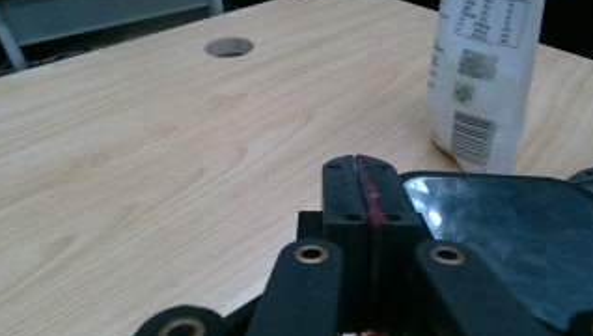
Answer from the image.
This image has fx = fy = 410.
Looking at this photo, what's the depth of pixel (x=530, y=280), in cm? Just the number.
8.4

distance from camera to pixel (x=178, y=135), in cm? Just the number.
30.3

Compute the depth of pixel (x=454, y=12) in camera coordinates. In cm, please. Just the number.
22.7

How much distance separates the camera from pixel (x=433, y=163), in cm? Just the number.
27.2

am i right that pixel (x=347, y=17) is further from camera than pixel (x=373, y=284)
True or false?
true

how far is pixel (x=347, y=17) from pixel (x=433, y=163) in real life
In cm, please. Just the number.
27.4

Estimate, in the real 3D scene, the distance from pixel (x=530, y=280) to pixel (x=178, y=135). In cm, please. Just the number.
26.3

